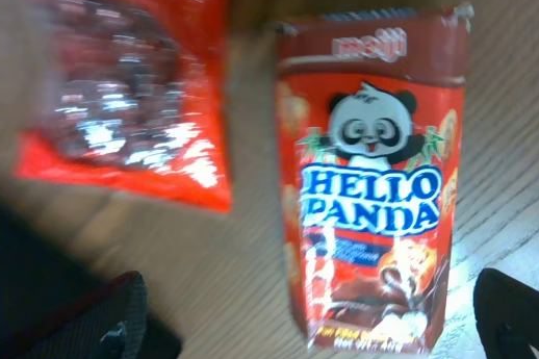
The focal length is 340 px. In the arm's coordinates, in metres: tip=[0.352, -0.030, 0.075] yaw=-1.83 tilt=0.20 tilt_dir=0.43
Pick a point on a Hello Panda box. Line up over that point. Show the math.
Hello Panda box: pixel (371, 92)
Where the gripper would land: (319, 227)
Offset right in the picture ≈ 0.018 m
Offset up in the picture ≈ 0.054 m
Picture right, in the arm's axes = (cos(yaw), sin(yaw)) = (cos(-1.83), sin(-1.83)) = (-0.256, -0.967)
Picture up, in the arm's axes = (-sin(yaw), cos(yaw)) = (0.967, -0.256)
Move = offset right * picture right + offset up * picture up = 0.018 * (-0.256, -0.967) + 0.054 * (0.967, -0.256) = (0.048, -0.031) m
New position = tip + move = (0.352, -0.030) + (0.048, -0.031) = (0.400, -0.061) m
Length of the move = sqrt(0.048^2 + (-0.031)^2) = 0.057 m
Lined up before the move (within 0.02 m)? 0.057 >= 0.02, so no
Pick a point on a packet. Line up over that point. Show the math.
Packet: pixel (124, 134)
Where the gripper would land: (319, 227)
Offset right in the picture ≈ -0.092 m
Offset up in the picture ≈ 0.034 m
Picture right, in the arm's axes = (cos(yaw), sin(yaw)) = (cos(-1.83), sin(-1.83)) = (-0.256, -0.967)
Picture up, in the arm's axes = (-sin(yaw), cos(yaw)) = (0.967, -0.256)
Move = offset right * picture right + offset up * picture up = -0.092 * (-0.256, -0.967) + 0.034 * (0.967, -0.256) = (0.056, 0.080) m
New position = tip + move = (0.352, -0.030) + (0.056, 0.080) = (0.408, 0.050) m
Length of the move = sqrt(0.056^2 + 0.080^2) = 0.098 m
Lined up before the move (within 0.02 m)? 0.098 >= 0.02, so no
